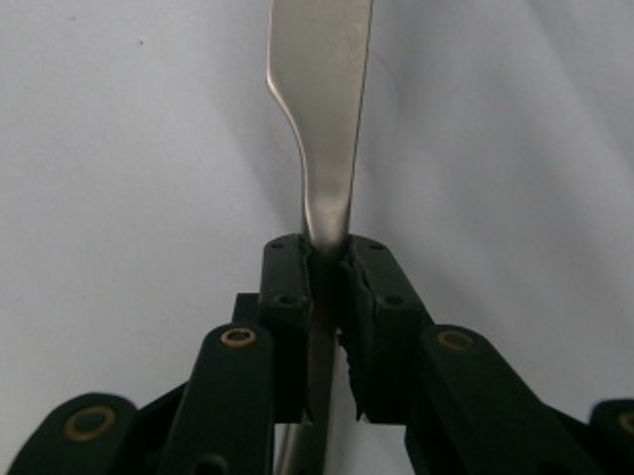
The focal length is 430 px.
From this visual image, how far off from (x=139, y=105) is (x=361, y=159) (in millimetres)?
68

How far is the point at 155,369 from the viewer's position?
0.430 ft

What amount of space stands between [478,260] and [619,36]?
0.073 metres

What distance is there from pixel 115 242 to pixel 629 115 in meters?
0.154

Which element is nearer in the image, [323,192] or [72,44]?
[323,192]

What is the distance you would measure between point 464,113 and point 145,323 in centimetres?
11.4

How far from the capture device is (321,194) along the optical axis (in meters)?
0.089

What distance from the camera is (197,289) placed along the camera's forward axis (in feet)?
0.424

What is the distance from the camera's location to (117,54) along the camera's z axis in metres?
0.123

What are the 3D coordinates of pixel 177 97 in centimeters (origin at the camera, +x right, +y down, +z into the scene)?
(-4.2, -4.2, 12.5)

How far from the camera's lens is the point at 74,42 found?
0.401 feet

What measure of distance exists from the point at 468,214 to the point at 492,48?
0.048m

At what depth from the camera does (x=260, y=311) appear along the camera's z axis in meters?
0.071

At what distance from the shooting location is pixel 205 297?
130 mm

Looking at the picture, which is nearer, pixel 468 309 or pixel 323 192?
pixel 323 192

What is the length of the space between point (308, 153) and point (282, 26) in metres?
0.025

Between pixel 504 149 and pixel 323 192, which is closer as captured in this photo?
pixel 323 192

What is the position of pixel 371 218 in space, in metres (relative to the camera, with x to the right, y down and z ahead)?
(0.016, -0.006, 0.129)

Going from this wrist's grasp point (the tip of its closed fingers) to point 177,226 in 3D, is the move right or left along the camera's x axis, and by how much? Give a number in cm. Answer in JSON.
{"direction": "left", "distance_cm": 4.1}

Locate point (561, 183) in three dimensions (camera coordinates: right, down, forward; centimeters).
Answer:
(7.0, -1.6, 13.0)

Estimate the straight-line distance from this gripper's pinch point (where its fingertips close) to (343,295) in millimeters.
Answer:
24

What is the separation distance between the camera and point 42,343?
0.425 ft

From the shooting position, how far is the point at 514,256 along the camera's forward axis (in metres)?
0.131

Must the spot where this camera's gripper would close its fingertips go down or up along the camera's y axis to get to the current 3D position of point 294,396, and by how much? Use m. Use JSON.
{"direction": "down", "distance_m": 0.021}

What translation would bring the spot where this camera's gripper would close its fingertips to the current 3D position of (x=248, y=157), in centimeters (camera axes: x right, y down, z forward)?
(-1.9, -3.0, 1.4)
